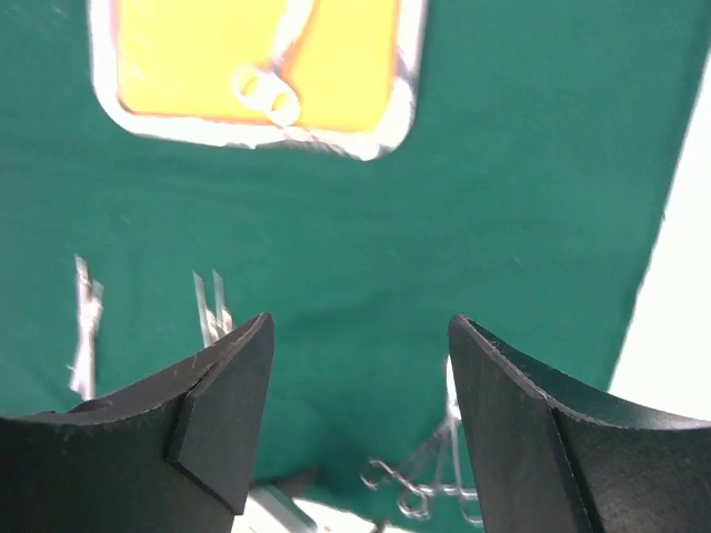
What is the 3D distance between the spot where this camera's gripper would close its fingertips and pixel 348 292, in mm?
220

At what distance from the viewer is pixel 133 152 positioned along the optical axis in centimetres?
37.5

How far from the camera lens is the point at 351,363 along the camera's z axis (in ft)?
1.260

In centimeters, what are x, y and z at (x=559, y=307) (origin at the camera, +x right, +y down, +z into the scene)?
(15.2, 2.6, 34.0)

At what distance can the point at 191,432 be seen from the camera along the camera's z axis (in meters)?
0.078

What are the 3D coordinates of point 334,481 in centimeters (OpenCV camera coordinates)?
(-2.8, 19.8, 41.4)

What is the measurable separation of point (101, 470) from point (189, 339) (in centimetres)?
38.1

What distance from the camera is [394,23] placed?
12.30 inches

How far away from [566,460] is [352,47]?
0.326 m

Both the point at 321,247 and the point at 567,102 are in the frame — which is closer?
the point at 567,102

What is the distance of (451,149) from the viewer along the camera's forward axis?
12.87 inches

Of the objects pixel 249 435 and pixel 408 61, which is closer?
pixel 249 435

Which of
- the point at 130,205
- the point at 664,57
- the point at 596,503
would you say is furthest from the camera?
the point at 130,205

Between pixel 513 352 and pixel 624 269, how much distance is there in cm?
26.9

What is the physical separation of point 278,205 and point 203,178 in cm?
6.9

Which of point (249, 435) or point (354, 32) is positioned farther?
point (354, 32)

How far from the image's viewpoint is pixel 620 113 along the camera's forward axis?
30.1 centimetres

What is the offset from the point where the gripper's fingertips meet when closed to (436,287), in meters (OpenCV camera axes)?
(0.059, -0.007, 0.205)

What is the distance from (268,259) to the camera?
1.233ft

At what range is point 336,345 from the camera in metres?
0.383

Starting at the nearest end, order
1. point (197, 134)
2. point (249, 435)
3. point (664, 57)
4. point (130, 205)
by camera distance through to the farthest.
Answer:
point (249, 435)
point (664, 57)
point (197, 134)
point (130, 205)

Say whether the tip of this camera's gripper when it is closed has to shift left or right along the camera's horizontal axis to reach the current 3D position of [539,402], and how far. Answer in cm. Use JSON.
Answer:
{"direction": "right", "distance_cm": 3.2}

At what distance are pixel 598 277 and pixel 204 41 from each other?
1.166ft

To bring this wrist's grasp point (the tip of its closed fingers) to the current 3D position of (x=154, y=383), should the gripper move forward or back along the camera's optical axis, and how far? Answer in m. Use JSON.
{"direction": "back", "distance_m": 0.062}

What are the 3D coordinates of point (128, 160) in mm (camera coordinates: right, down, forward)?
(-206, -99, 377)

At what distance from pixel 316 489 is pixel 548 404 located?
40.2 centimetres

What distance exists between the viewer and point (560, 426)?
6.6 cm
